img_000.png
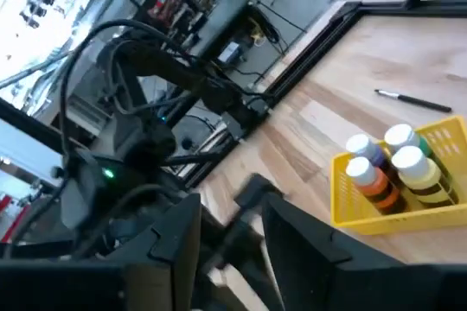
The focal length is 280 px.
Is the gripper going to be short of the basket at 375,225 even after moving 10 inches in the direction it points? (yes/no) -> no
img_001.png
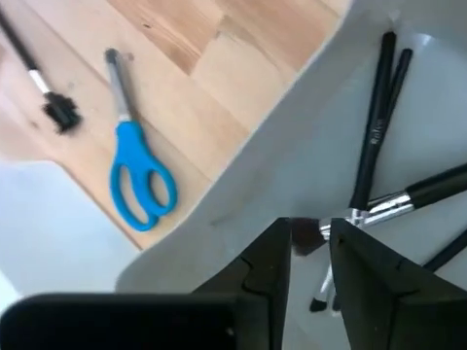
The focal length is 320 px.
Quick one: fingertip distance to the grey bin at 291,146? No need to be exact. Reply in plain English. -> The grey bin at 291,146 sits 3 inches from the gripper's fingertips.
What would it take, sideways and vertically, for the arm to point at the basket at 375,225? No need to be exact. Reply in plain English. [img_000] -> Centering the claw on the basket at 375,225 means moving it 7 inches to the right and 5 inches down.
